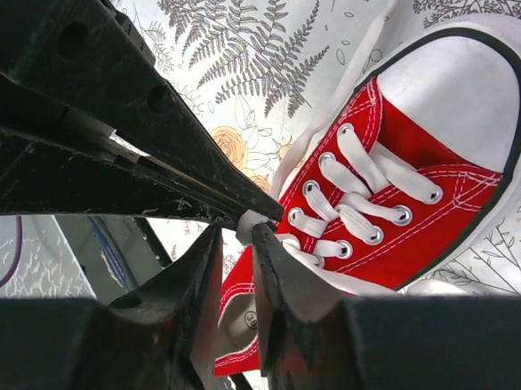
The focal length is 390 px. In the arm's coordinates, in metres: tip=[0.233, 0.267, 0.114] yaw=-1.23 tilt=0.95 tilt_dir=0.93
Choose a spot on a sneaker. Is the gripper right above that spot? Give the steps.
Sneaker: pixel (409, 181)
Going straight down, the gripper lands at: (304, 206)
Error right in the image: about 0.046 m
Error up in the image: about 0.014 m
Image right, in the arm's axes = (cos(yaw), sin(yaw)) = (cos(-1.23), sin(-1.23)) = (0.334, -0.942)
Image up, in the arm's axes = (-sin(yaw), cos(yaw)) = (0.942, 0.334)
Move = error right * image right + error up * image up = 0.046 * (0.334, -0.942) + 0.014 * (0.942, 0.334) = (0.029, -0.039) m
Target = tip + move = (0.233, 0.267) + (0.029, -0.039) = (0.262, 0.228) m
Length of the move = sqrt(0.029^2 + (-0.039)^2) = 0.049 m
Lined up (within 0.02 m)? 0.049 >= 0.02, so no
